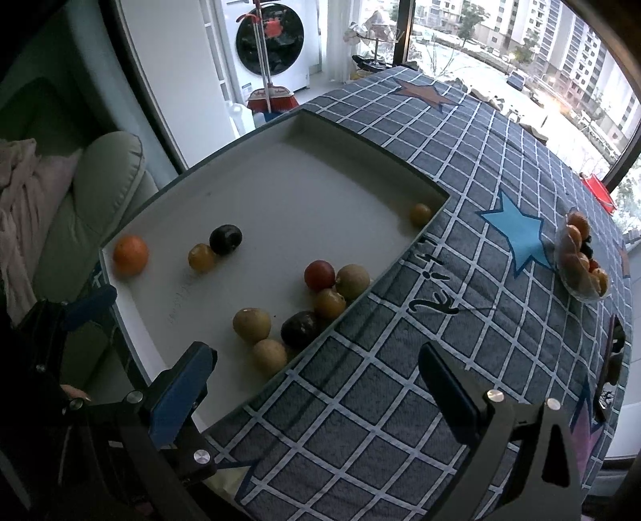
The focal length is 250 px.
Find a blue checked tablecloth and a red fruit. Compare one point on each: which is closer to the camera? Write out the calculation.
Blue checked tablecloth: at (459, 161), depth ≈ 26.3 cm
Red fruit: at (320, 275), depth ≈ 17.6 cm
Compare the depths: 17.6 < 26.3
Answer: red fruit
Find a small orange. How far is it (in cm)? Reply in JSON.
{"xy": [202, 257], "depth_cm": 18.3}
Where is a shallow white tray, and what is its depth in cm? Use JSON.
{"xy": [305, 189], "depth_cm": 23.6}
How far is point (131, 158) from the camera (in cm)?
41.2
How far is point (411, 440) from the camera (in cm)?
14.3
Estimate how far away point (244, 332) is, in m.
0.161
